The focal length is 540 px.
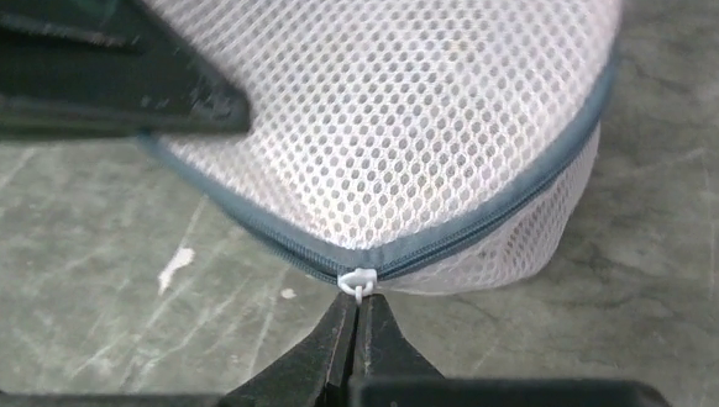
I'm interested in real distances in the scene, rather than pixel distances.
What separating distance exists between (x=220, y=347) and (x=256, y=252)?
0.057 meters

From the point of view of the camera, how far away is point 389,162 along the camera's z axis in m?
0.148

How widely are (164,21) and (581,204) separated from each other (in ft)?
0.618

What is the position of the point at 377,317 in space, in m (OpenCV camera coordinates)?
(0.004, 0.025, 0.117)

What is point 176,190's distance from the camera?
350 mm

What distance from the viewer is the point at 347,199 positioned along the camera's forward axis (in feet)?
0.480

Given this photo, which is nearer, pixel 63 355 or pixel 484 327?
pixel 484 327

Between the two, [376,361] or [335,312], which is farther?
[335,312]

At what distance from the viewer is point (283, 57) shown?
0.545 feet

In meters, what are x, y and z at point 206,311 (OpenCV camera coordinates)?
(-0.088, 0.063, 0.310)

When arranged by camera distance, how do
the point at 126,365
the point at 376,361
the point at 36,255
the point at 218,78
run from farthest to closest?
the point at 36,255
the point at 126,365
the point at 218,78
the point at 376,361

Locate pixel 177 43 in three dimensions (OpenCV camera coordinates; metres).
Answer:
(-0.055, -0.048, 0.168)

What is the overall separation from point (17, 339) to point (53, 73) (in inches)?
11.33

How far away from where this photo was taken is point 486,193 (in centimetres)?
14.3

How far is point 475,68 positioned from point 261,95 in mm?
64

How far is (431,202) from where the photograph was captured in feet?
0.469

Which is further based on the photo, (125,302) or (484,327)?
(125,302)

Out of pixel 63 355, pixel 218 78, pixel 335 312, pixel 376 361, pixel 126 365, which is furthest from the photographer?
pixel 63 355

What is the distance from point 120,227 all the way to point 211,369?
0.125 meters

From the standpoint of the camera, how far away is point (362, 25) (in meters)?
0.164

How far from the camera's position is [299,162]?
0.154m

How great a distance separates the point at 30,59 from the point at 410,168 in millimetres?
108

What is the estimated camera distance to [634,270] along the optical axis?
22.7 centimetres
